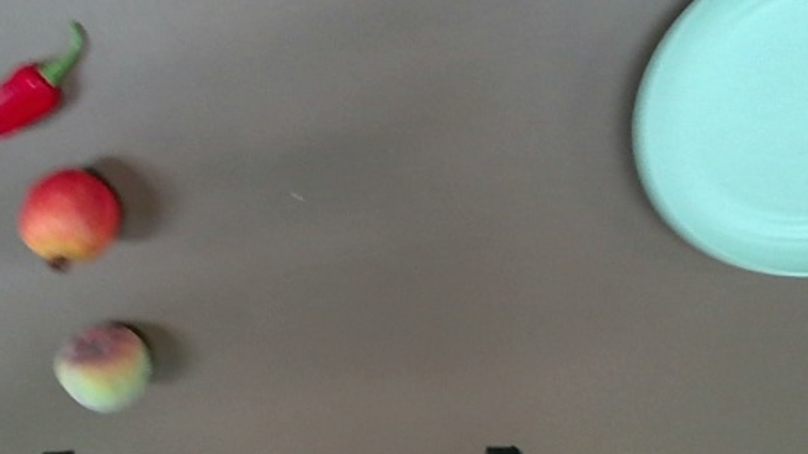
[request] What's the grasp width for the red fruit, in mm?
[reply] Probably around 78 mm.
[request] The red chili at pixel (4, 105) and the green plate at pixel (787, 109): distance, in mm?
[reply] Around 571 mm.
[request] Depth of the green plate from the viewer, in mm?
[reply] The camera is 445 mm from the green plate.
